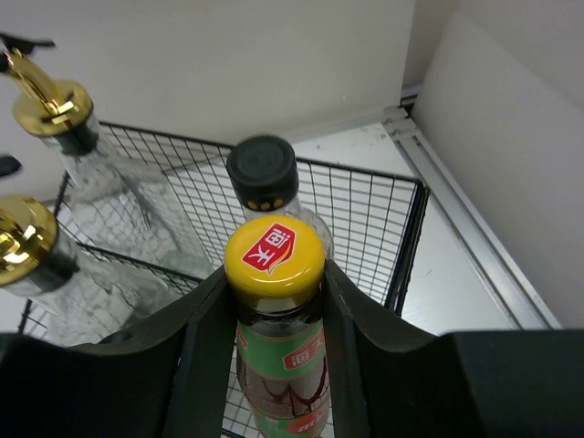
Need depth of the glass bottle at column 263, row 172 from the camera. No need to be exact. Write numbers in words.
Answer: sixteen centimetres
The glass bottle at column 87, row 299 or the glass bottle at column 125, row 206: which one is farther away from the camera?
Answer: the glass bottle at column 125, row 206
